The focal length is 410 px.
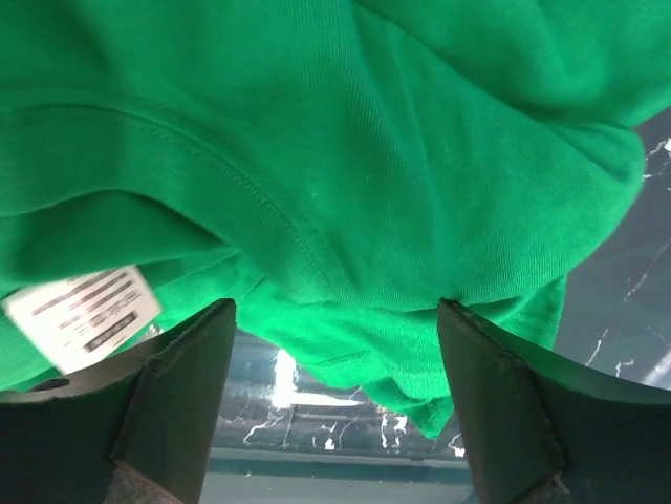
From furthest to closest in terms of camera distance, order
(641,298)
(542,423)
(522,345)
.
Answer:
(641,298), (522,345), (542,423)

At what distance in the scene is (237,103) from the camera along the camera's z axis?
0.098 meters

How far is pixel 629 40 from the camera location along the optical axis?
10.9 centimetres

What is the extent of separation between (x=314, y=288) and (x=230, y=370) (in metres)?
0.148

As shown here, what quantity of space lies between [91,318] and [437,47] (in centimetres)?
12.0

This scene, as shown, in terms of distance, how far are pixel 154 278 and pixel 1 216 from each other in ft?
0.165

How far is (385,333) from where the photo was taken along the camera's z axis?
18.8 centimetres

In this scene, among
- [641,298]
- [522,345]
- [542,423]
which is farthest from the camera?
[641,298]

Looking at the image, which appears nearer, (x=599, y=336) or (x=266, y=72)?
(x=266, y=72)

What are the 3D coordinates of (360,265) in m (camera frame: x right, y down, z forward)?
(0.006, 0.003, 0.125)

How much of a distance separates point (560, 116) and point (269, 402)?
0.762 feet

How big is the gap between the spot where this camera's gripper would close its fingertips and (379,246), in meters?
0.037

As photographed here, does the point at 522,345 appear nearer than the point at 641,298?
Yes

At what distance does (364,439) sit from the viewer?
303 millimetres

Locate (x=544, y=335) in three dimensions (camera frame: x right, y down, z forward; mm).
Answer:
(98, 38, 194)

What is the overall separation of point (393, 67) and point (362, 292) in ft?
0.212

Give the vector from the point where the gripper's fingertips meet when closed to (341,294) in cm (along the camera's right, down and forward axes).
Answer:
(0.2, -0.7, -2.0)

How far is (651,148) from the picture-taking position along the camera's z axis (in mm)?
181

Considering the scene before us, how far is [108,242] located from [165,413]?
0.142 feet

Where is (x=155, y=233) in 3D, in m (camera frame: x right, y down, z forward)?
(-0.049, -0.006, 0.108)

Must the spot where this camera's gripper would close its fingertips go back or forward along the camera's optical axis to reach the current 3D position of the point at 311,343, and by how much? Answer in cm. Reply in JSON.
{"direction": "forward", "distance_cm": 5.9}

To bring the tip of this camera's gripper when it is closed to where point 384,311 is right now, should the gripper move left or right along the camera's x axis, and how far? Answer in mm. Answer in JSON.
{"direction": "right", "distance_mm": 21}

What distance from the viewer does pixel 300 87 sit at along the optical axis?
3.80 inches

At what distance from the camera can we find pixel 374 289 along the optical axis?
0.129 metres

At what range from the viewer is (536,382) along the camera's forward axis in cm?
7.8

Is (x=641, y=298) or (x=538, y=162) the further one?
(x=641, y=298)

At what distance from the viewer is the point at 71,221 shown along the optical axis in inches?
3.69
